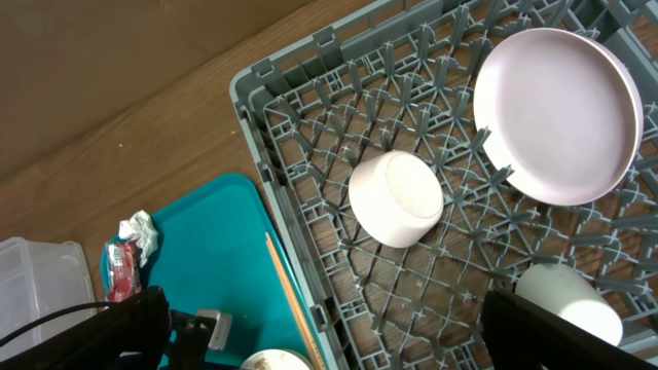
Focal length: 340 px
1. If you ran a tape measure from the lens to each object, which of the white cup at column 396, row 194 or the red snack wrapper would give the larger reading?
the red snack wrapper
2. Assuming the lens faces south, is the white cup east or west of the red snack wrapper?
west
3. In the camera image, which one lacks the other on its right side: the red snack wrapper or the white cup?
the white cup
